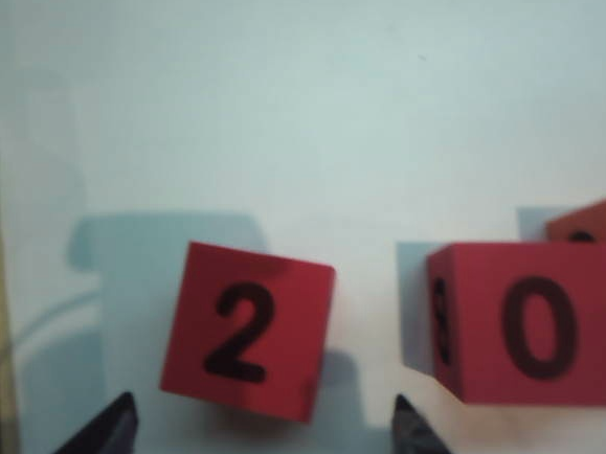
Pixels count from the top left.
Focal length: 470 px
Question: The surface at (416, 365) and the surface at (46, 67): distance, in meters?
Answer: 0.226 m

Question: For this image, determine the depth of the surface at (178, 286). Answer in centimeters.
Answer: 21.6 cm

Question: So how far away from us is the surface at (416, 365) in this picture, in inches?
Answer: 7.9 in

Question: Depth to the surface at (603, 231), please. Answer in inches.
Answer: 6.2 in

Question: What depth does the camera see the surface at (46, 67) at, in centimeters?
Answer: 23.8 cm

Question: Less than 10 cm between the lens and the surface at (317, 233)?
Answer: no

